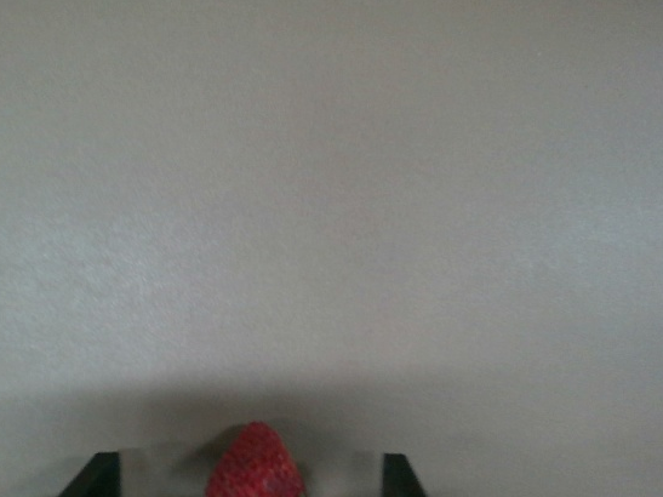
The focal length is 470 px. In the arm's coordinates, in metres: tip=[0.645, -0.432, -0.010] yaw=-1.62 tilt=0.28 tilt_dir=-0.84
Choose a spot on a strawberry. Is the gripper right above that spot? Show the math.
Strawberry: pixel (255, 492)
Going straight down, the gripper lands at: (251, 466)
Error right in the image ~ -0.003 m
Error up in the image ~ 0.001 m
Image right, in the arm's axes = (cos(yaw), sin(yaw)) = (cos(-1.62), sin(-1.62)) = (-0.049, -0.999)
Image up, in the arm's axes = (-sin(yaw), cos(yaw)) = (0.999, -0.049)
Move = error right * image right + error up * image up = -0.003 * (-0.049, -0.999) + 0.001 * (0.999, -0.049) = (0.001, 0.003) m
Goal = tip + move = (0.645, -0.432) + (0.001, 0.003) = (0.646, -0.429) m
Distance to move = sqrt(0.001**2 + 0.003**2) = 0.003 m
Lined up (within 0.02 m)? 0.003 < 0.02, so yes
